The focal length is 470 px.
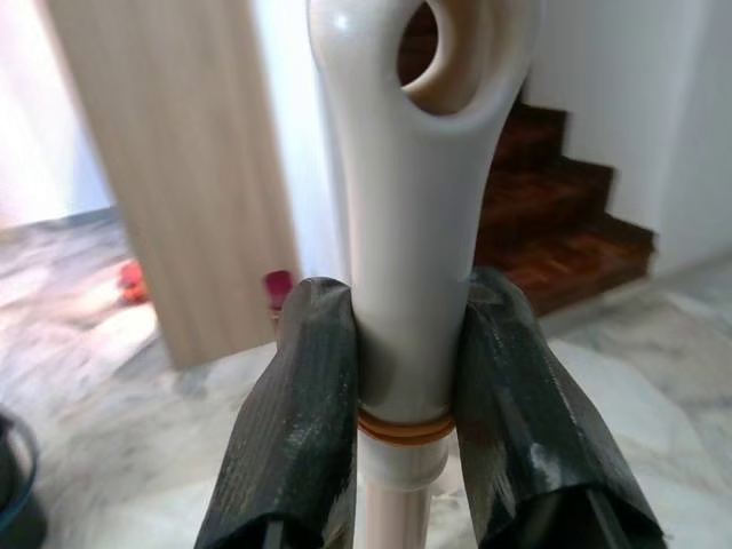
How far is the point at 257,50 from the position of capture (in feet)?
3.635

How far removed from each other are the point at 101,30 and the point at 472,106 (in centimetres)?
121.4

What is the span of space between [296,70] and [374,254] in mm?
968

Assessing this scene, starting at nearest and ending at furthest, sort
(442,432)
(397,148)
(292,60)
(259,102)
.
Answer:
(397,148) < (442,432) < (292,60) < (259,102)

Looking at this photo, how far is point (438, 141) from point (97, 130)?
4.058ft

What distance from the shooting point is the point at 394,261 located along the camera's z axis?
71 mm

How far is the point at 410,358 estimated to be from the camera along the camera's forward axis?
0.264 ft

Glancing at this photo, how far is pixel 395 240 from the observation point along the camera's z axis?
6.9 cm

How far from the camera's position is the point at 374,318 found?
0.254 feet

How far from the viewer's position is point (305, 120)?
970 mm

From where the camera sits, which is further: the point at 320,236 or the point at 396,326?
the point at 320,236

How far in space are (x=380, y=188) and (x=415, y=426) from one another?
0.048m

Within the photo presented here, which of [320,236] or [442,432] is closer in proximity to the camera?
[442,432]

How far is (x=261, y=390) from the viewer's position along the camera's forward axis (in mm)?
67

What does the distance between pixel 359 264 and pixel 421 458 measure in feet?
0.149

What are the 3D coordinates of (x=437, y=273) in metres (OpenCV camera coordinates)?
(0.010, 0.000, 0.073)

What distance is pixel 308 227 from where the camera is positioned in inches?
45.86

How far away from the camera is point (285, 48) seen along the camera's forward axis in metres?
0.952

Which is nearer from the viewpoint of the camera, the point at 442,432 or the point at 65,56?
the point at 442,432

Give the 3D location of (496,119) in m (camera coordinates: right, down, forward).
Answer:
(0.018, -0.021, 0.065)

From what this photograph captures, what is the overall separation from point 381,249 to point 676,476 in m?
1.155

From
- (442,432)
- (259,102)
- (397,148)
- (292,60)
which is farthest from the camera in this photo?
(259,102)

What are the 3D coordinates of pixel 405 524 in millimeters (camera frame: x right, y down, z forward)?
(9, 65, 119)
